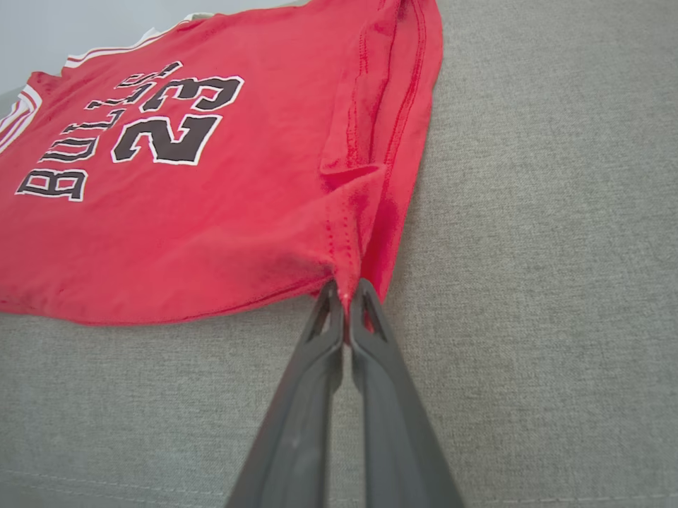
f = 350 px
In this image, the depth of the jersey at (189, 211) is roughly 21 centimeters.
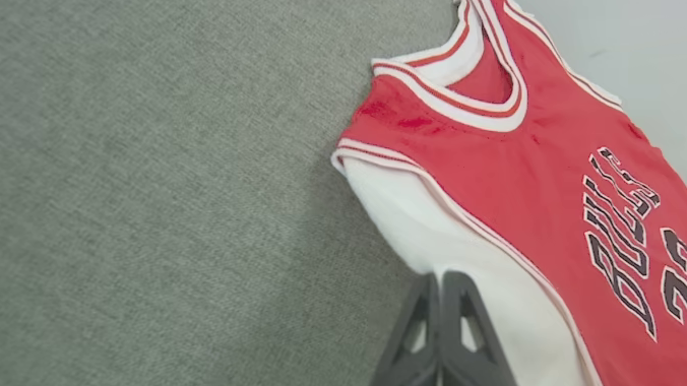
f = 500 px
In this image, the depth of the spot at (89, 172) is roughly 16 centimeters.
